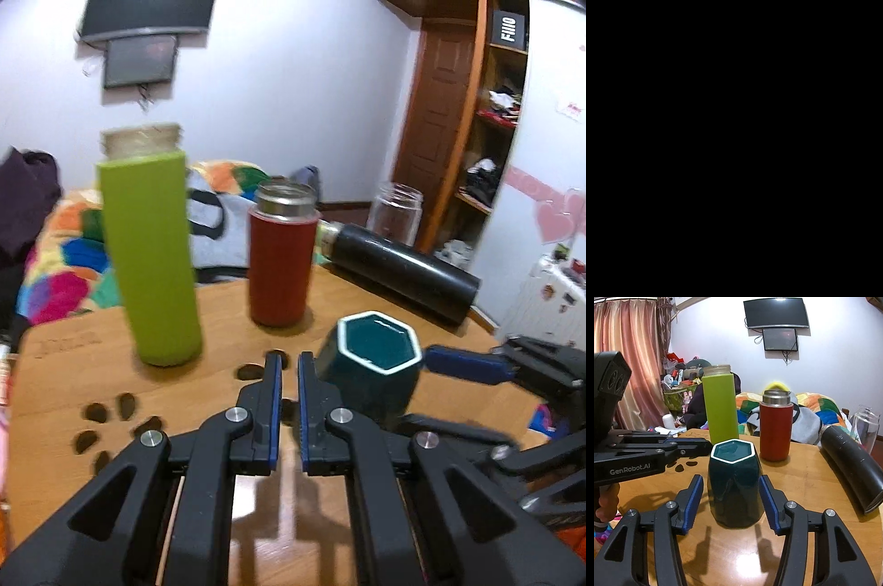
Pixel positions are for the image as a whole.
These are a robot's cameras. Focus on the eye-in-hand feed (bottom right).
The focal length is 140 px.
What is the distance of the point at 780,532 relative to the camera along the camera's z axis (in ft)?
0.203

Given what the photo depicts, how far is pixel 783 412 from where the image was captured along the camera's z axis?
0.210 meters

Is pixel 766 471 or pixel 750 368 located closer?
pixel 766 471

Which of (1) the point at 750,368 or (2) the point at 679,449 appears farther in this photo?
(1) the point at 750,368

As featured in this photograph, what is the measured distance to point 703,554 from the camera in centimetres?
11.1

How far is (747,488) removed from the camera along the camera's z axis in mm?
125

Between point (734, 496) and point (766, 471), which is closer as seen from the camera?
point (734, 496)

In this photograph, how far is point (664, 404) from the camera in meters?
1.786

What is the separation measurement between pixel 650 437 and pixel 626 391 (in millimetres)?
1803

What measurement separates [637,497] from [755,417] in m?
0.501

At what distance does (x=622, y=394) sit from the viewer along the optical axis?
0.118m

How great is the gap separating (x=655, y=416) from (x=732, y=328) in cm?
160.9

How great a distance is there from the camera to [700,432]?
0.408m

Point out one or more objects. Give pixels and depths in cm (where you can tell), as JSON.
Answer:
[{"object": "clear glass jar", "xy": [866, 426]}, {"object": "black flask", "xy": [852, 466]}, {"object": "wooden table", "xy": [810, 486], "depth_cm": 19.6}, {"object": "dark teal hexagonal cup", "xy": [735, 486], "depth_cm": 12.0}, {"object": "red flask", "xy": [775, 428], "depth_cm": 22.6}, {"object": "tall green bottle", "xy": [720, 408], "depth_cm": 25.3}]

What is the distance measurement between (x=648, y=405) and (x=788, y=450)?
190.9cm

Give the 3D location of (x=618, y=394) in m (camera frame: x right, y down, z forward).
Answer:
(-0.136, -0.056, 0.106)

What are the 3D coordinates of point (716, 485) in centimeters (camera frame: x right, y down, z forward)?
(-2.1, 4.2, 12.5)

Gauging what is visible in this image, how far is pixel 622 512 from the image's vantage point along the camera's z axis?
146 millimetres
